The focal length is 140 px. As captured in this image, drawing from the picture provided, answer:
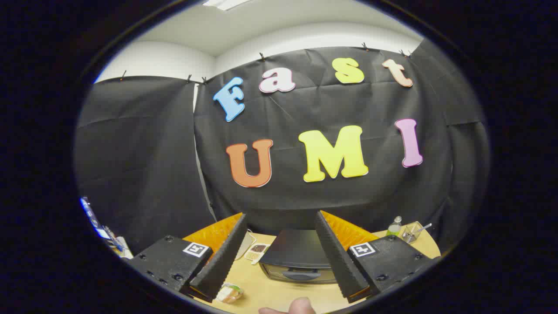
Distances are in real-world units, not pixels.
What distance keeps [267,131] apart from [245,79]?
571 mm

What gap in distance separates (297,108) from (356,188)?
0.610 metres

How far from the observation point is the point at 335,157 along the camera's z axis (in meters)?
0.707

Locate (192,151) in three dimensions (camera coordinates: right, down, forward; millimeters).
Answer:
(-671, -65, 889)

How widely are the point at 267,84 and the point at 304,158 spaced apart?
0.624 meters

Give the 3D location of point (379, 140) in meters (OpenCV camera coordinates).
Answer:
(0.535, -0.118, 0.639)

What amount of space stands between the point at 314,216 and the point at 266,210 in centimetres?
27.9

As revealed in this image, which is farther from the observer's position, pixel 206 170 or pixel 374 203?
pixel 206 170

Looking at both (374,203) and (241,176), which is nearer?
(374,203)

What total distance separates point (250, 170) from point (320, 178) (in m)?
0.406

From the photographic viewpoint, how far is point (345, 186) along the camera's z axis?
0.676 m

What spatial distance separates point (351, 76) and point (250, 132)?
78.4 cm

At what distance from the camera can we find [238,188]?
0.830 m

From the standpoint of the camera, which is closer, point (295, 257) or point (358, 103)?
point (295, 257)

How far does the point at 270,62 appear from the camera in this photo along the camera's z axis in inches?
32.86

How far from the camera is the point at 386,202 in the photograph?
1.964 ft

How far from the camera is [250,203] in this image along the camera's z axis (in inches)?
31.63

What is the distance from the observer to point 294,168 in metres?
0.757

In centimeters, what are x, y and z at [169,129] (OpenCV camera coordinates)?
(-81.6, -24.6, 73.4)

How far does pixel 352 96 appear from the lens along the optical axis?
69.1cm

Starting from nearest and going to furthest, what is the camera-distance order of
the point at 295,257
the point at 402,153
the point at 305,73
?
the point at 295,257
the point at 402,153
the point at 305,73

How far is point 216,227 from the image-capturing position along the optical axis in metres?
0.103

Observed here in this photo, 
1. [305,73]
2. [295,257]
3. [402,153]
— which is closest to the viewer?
[295,257]
